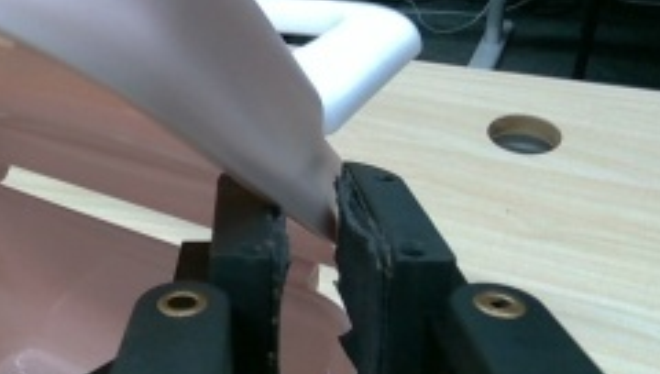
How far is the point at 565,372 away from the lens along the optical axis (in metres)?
0.062

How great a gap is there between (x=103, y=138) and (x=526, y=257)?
0.848ft

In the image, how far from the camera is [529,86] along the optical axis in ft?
1.649

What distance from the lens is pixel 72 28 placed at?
61mm

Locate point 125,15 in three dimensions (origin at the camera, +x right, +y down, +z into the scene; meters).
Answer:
(-0.023, -0.020, 0.065)

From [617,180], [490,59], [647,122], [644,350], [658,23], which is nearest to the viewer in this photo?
[644,350]

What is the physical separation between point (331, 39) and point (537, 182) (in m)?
0.288

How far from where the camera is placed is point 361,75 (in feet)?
0.480

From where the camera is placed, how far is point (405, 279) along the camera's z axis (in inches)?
3.05

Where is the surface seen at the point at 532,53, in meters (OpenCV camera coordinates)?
(0.564, -0.379, 1.768)

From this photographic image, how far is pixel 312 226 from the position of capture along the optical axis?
0.100 metres

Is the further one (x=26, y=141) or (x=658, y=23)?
(x=658, y=23)

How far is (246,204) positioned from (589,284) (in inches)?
11.85

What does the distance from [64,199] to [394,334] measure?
0.395 metres

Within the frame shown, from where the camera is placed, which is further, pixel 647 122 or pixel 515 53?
pixel 515 53

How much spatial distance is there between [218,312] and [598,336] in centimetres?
29.7

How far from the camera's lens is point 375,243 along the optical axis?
0.279 feet

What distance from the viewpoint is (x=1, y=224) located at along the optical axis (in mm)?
250

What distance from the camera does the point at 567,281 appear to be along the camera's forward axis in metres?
0.348

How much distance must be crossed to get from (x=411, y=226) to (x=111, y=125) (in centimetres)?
13.5

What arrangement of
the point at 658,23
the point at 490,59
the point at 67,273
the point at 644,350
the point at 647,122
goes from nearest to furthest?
the point at 67,273 → the point at 644,350 → the point at 647,122 → the point at 490,59 → the point at 658,23

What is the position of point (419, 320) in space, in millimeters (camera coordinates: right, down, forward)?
(11, 17, 79)

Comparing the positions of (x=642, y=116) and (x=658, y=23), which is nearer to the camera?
(x=642, y=116)
